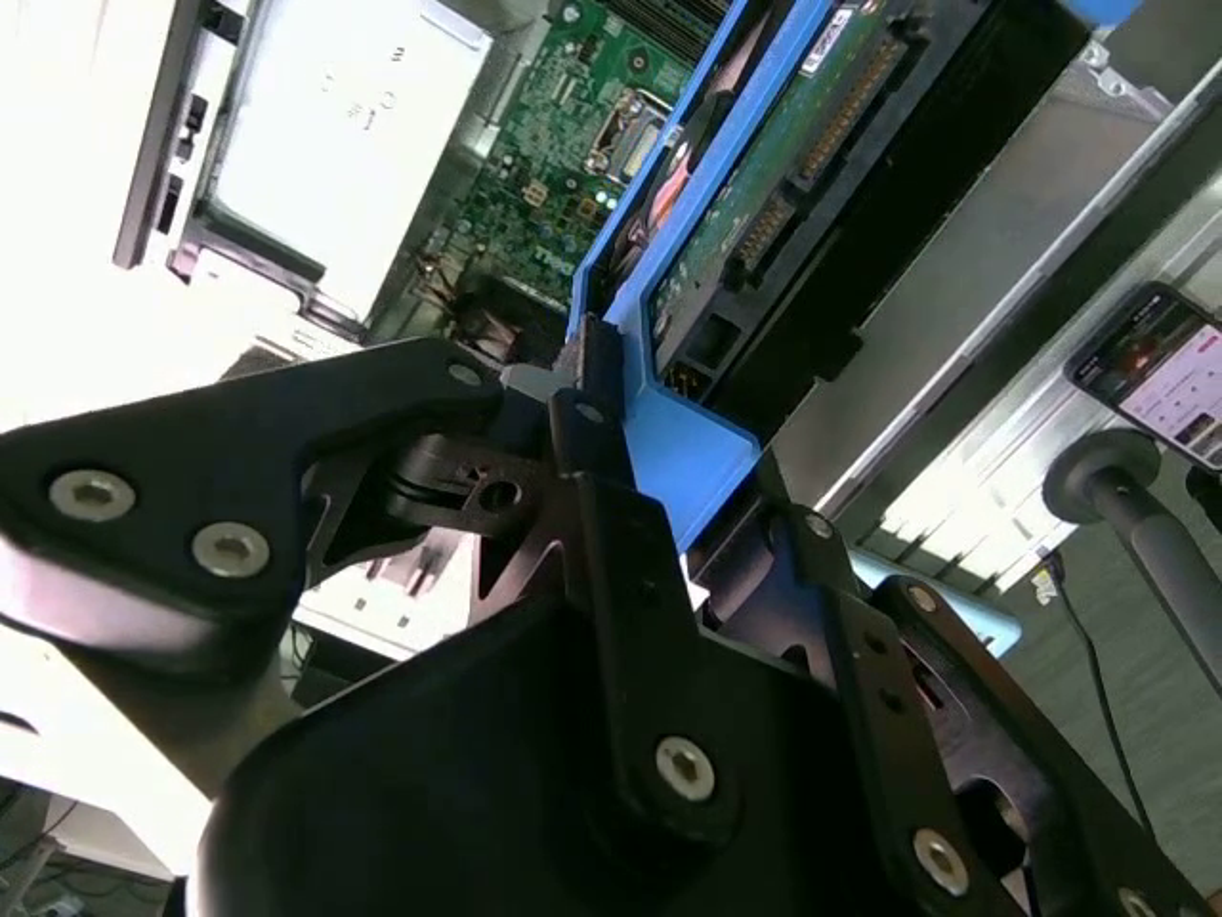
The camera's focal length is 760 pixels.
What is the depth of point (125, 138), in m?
0.293
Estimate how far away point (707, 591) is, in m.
0.134
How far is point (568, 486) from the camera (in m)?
0.096
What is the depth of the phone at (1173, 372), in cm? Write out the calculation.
Real span ≈ 8.1 cm
Endpoints: (1139, 424), (1210, 316)
Span in the image = sqrt((1210 - 1139)^2 + (424 - 316)^2) = 129 px
Depth = focal length * real span / span in the image = 760 * 8.1 / 129 = 47.7 cm
